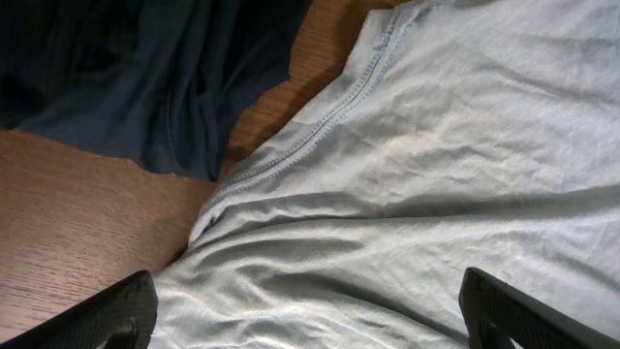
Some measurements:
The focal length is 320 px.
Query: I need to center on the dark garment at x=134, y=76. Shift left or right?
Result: Left
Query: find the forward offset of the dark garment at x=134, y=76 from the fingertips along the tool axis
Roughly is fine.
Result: 7 centimeters
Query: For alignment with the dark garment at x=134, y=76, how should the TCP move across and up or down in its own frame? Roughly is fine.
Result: 8 centimeters to the left, then 5 centimeters up
